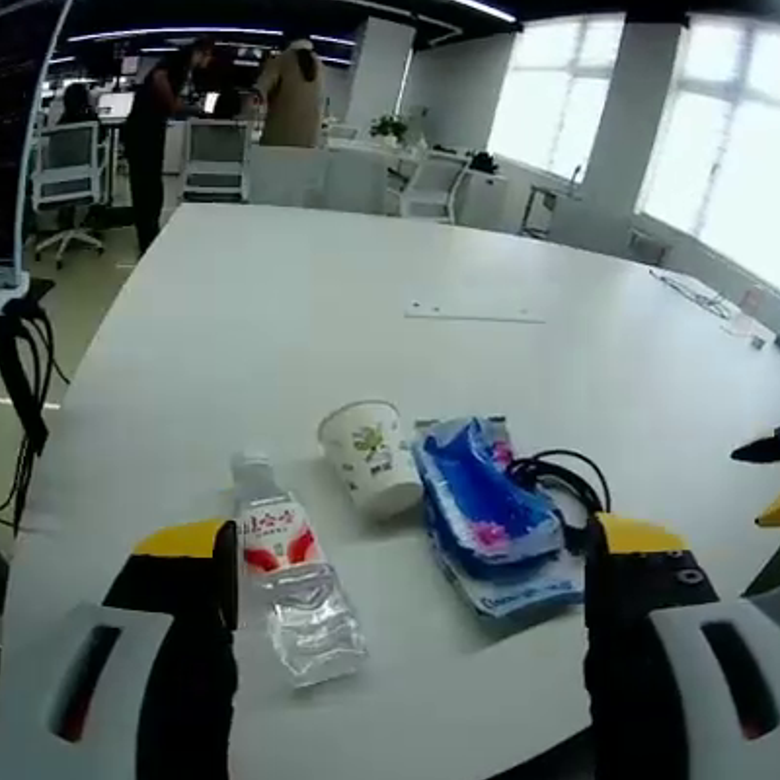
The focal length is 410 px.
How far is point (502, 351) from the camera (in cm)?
61.0
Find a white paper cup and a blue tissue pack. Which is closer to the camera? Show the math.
White paper cup: pixel (363, 435), depth ≈ 31.3 cm
Blue tissue pack: pixel (498, 537), depth ≈ 27.9 cm
Depths: 27.9 < 31.3
Closer to the camera: blue tissue pack
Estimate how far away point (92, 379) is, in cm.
35.0
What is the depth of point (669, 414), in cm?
55.8
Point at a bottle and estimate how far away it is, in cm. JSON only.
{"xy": [311, 621], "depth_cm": 19.6}
